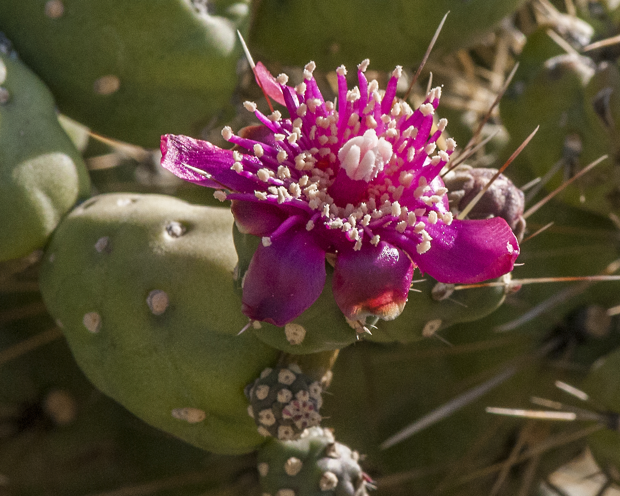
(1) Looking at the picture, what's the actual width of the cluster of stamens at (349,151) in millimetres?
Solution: Looks like 19mm.
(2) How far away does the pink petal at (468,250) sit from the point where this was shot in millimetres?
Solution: About 85mm from the camera.
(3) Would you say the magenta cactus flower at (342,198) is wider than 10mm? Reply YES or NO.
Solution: YES
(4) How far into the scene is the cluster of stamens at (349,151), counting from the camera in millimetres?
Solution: Estimated at 86mm.
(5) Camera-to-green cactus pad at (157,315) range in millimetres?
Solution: 100mm or so.
